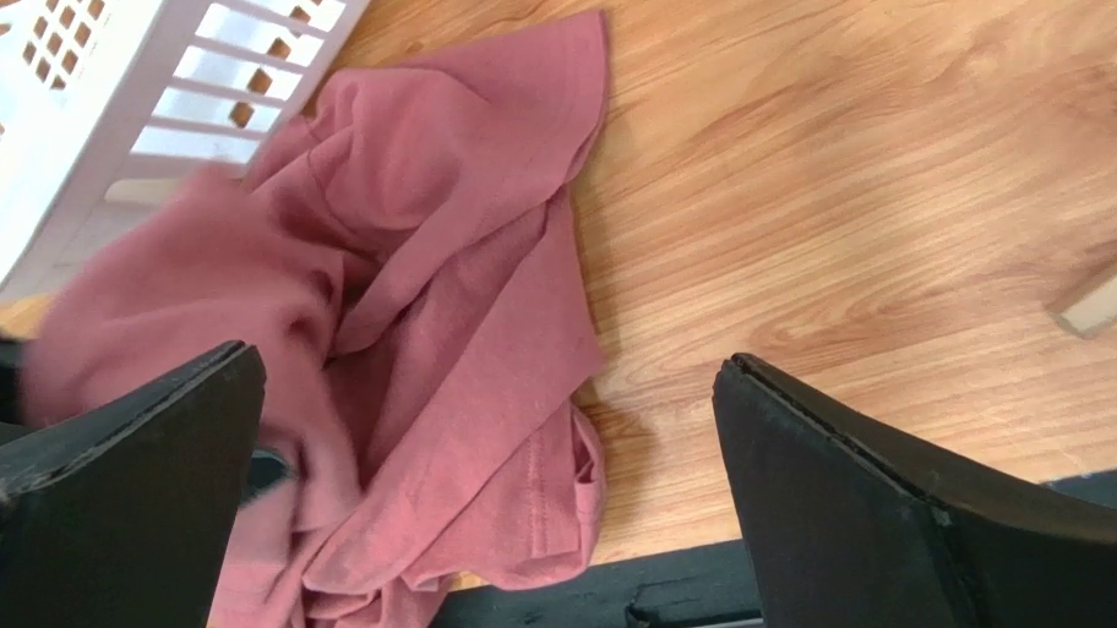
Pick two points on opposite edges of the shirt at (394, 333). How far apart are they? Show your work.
Physical size ≈ 24.8 cm
Endpoints: (263, 146), (565, 579)
Size in pixels = √((565 − 263)² + (579 − 146)²) = 528 px
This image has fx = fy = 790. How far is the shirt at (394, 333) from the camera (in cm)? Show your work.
Distance from the camera = focal length × physical size / size in pixels = 790 × 24.8 / 528 = 37.1 cm
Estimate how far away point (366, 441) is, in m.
0.34
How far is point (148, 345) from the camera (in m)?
0.23
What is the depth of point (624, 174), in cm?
34.3
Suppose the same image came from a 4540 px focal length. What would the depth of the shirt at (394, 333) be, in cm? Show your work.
Distance from the camera = focal length × physical size / size in pixels = 4540 × 24.8 / 528 = 213.2 cm
